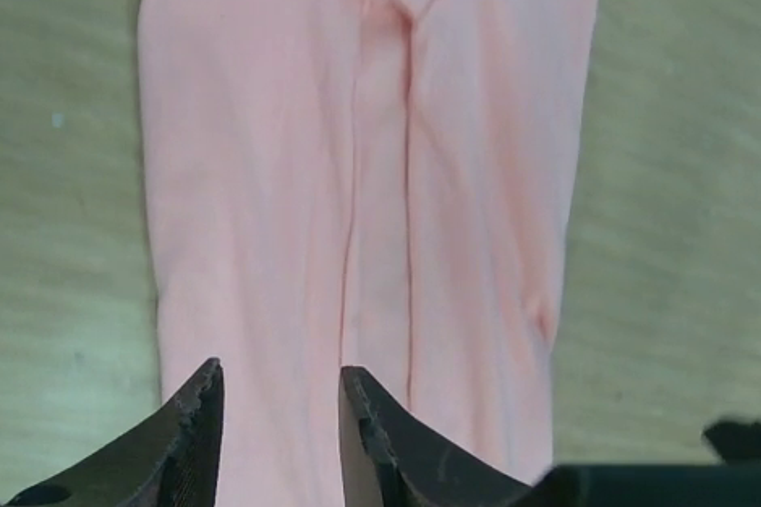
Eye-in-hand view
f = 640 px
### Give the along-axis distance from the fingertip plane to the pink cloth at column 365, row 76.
About 191 millimetres

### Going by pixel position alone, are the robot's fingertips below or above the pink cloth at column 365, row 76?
Below

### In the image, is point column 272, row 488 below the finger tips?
Yes

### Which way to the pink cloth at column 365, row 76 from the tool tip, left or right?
Right

